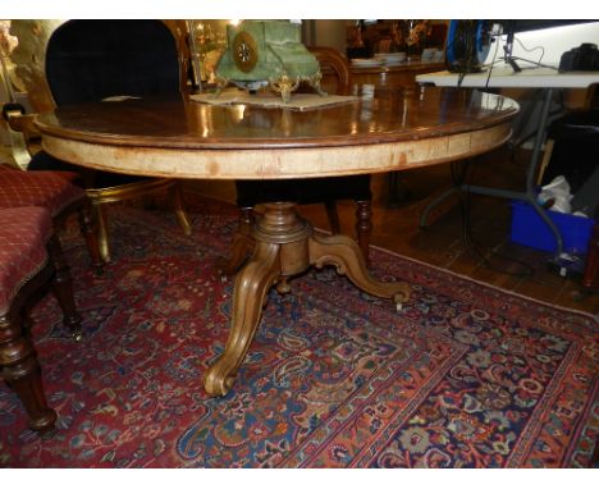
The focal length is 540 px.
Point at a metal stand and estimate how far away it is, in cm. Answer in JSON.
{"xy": [511, 193], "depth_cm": 269.7}
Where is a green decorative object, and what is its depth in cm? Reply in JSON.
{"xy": [268, 58], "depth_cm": 175.3}
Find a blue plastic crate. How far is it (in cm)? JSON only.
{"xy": [543, 232], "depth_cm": 269.6}
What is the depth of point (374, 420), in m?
1.737
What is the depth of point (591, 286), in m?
2.304
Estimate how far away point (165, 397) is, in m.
1.851
